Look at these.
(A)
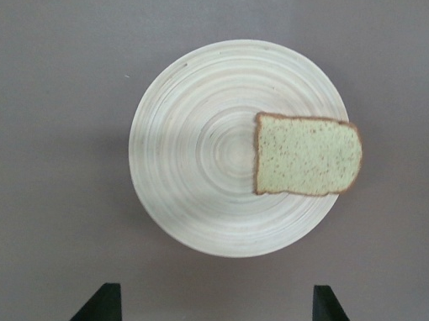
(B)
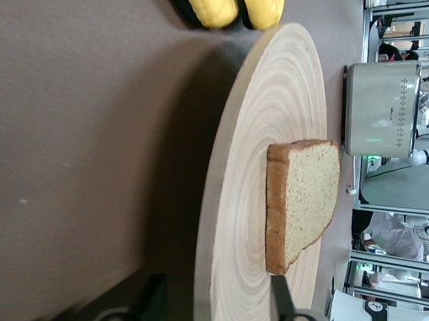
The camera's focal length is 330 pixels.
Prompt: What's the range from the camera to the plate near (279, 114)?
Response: About 0.263 meters from the camera.

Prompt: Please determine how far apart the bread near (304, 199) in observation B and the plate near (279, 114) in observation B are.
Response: Approximately 0.085 meters.

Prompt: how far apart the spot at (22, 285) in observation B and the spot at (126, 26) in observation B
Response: Roughly 0.106 meters.

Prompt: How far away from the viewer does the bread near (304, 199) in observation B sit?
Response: The depth is 0.293 meters.

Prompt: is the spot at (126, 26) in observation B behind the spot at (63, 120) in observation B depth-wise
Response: yes

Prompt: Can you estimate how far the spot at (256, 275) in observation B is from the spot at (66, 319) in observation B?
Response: Around 0.172 meters, point to point.

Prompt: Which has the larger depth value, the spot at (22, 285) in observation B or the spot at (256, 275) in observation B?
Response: Farther: the spot at (256, 275) in observation B

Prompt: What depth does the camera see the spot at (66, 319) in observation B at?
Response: The spot at (66, 319) in observation B sits about 0.122 meters away.

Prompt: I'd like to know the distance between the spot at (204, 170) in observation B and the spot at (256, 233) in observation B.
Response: Around 0.086 meters, point to point.

